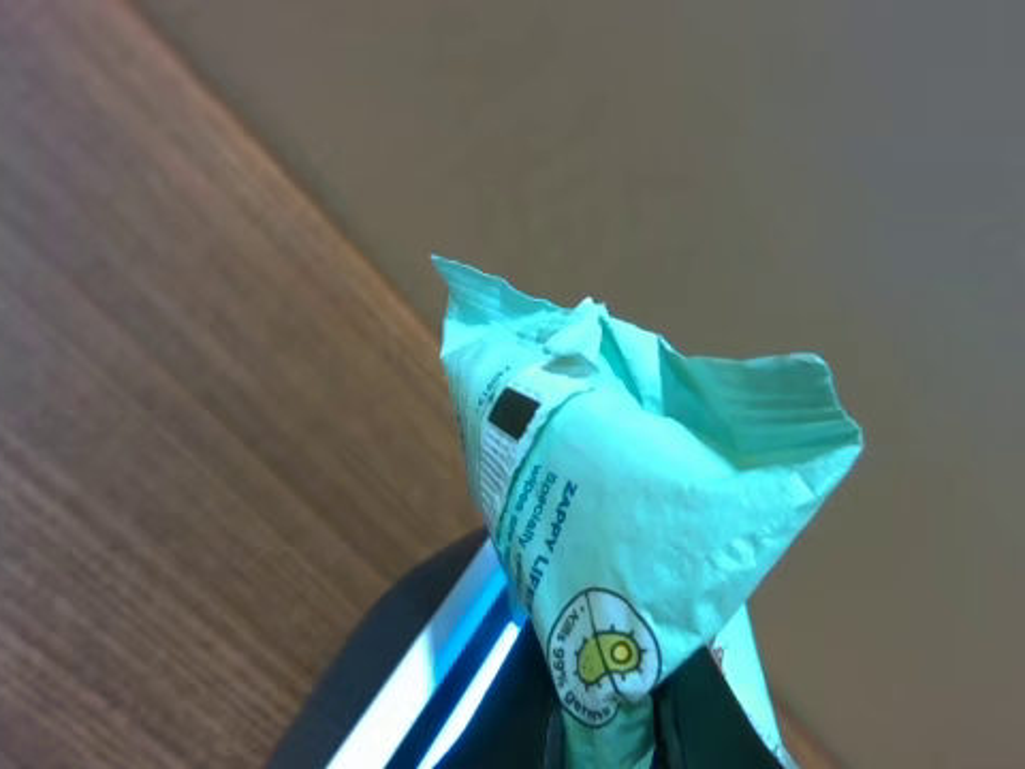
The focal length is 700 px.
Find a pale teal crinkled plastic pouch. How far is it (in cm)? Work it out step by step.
Pixel: (658, 460)
Endpoints: (559, 696), (653, 336)
Apparent size = √((653 − 559)² + (696 − 336)²) = 372 px
Real size ≈ 4.5 cm
Depth = focal length × real size ÷ apparent size = 700 × 4.5 ÷ 372 = 8.5 cm
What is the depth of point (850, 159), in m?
0.207
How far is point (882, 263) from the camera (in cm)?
21.9
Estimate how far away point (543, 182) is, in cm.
24.3
